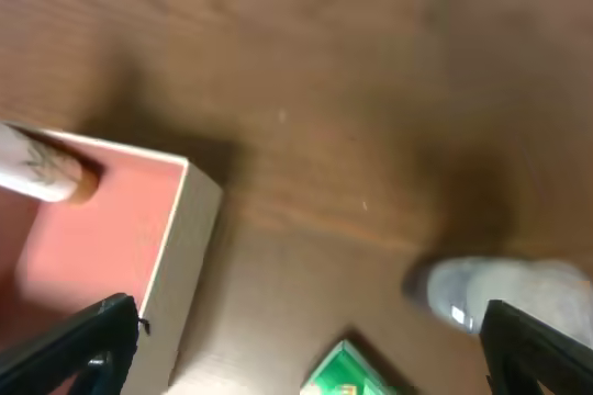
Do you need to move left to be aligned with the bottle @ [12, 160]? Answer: Yes
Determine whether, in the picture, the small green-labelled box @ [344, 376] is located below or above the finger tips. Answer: In the picture, the small green-labelled box @ [344, 376] is below the finger tips.
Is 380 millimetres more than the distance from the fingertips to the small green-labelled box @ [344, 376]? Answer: Yes
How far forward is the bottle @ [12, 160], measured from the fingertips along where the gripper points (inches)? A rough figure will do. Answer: About 7 inches.
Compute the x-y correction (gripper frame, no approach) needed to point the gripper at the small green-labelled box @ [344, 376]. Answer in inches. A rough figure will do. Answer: Right: 1 inch, then down: 7 inches.
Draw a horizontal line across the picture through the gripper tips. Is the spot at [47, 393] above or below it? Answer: The spot at [47, 393] appears below the gripper tips in the picture.
